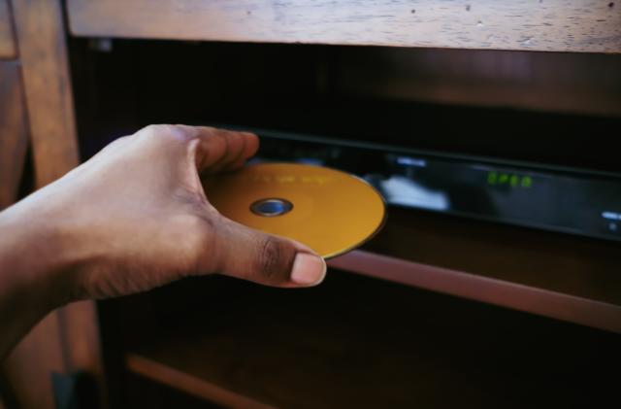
Query: What is the longest measurement of the green digit display seen at (508, 180)?
a. 32 mm
b. 52 mm
Result: a.
Query: Depth of the gold disc seen at (300, 204) from the viewer?
a. 318 mm
b. 809 mm
c. 507 mm
Result: c.
Query: The gold disc seen at (300, 204), length end to end?
a. 122 mm
b. 70 mm
c. 371 mm
d. 213 mm
Result: a.
